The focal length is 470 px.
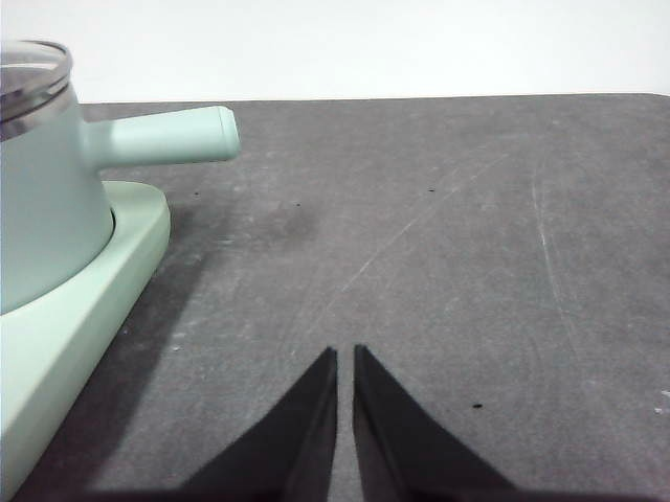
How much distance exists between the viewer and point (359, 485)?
0.214 metres

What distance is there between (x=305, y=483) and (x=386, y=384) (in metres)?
0.028

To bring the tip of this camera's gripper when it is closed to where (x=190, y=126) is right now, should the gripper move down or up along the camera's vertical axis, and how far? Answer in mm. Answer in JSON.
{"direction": "up", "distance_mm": 100}

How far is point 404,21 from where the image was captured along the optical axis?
0.629 metres

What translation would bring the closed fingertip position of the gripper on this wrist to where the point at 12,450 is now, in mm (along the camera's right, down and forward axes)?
(-129, 48, 58)

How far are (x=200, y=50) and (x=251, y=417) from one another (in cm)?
57.0

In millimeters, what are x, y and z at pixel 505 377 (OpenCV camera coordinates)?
(89, 71, 262)

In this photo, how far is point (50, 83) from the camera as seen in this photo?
22.6 cm

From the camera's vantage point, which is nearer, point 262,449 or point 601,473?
point 262,449

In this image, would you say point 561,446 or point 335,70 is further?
point 335,70

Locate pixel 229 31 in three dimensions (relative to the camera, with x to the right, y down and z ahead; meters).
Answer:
(-0.154, -0.296, 0.644)

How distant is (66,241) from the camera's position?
24.8 centimetres

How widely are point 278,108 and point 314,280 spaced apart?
1.289ft

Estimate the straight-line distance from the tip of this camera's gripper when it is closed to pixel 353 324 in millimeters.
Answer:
178

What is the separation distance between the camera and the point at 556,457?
222 mm

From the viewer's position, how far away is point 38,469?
223 millimetres

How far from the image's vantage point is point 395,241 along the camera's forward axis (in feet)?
1.234

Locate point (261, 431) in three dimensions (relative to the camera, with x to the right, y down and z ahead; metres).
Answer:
(-0.014, 0.031, 0.081)

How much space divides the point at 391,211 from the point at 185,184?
20.8 cm

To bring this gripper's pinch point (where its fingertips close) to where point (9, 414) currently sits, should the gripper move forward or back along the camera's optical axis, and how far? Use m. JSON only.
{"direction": "forward", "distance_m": 0.061}

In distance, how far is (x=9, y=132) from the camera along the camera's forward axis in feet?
0.684

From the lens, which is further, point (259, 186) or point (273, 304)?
point (259, 186)

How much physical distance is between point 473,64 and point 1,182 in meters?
0.597

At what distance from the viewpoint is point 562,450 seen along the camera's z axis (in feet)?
0.739

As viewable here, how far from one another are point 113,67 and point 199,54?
0.127 metres

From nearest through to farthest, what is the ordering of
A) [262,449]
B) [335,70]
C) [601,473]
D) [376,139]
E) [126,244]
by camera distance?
[262,449] → [601,473] → [126,244] → [376,139] → [335,70]

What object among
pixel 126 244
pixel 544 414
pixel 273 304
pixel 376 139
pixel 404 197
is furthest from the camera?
pixel 376 139
